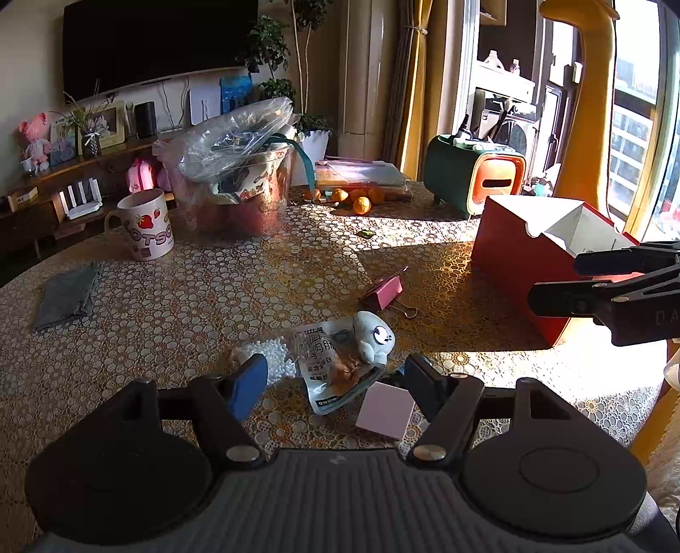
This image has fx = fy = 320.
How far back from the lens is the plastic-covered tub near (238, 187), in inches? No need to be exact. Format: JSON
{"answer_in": 17}
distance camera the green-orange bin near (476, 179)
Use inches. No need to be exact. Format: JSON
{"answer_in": 21}
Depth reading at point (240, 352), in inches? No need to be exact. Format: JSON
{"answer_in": 12}
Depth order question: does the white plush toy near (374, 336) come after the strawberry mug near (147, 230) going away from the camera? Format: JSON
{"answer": false}
